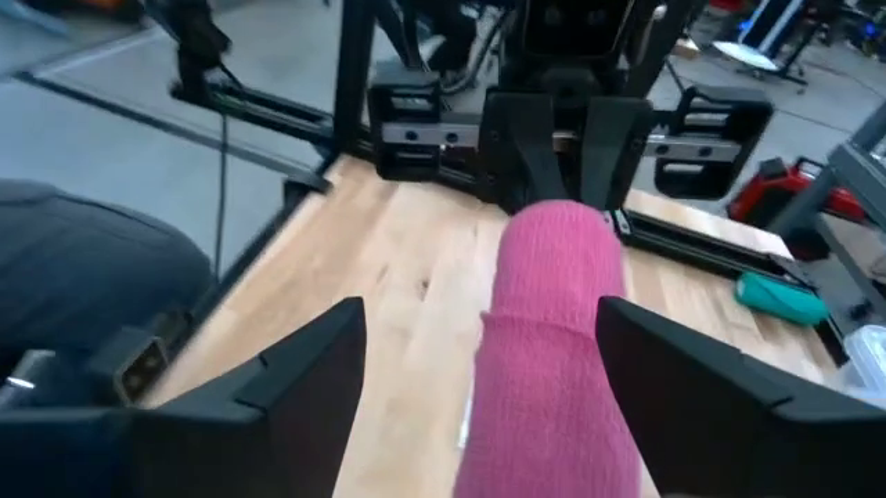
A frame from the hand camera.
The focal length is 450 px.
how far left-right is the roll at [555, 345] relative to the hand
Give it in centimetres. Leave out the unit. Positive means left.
-2.1
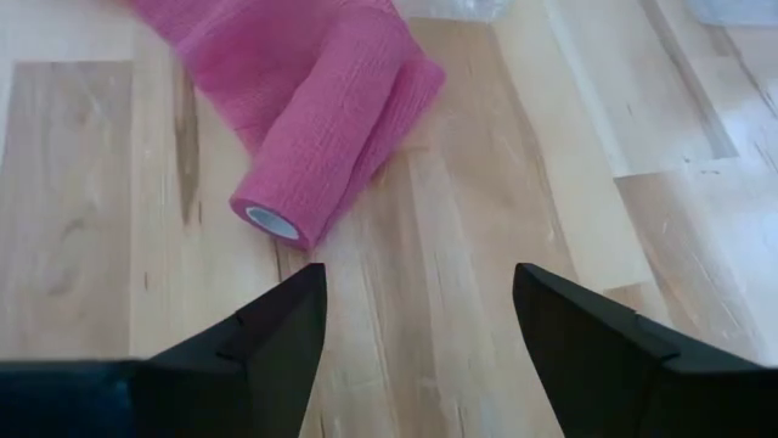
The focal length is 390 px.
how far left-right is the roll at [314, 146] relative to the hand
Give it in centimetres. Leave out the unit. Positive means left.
+3.5
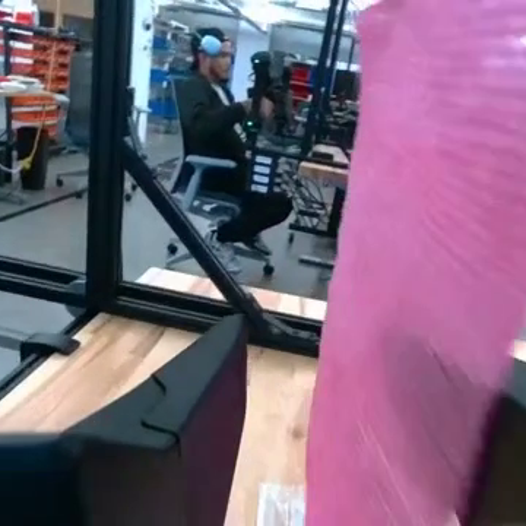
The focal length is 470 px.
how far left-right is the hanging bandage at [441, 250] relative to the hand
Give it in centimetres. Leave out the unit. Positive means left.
-1.7
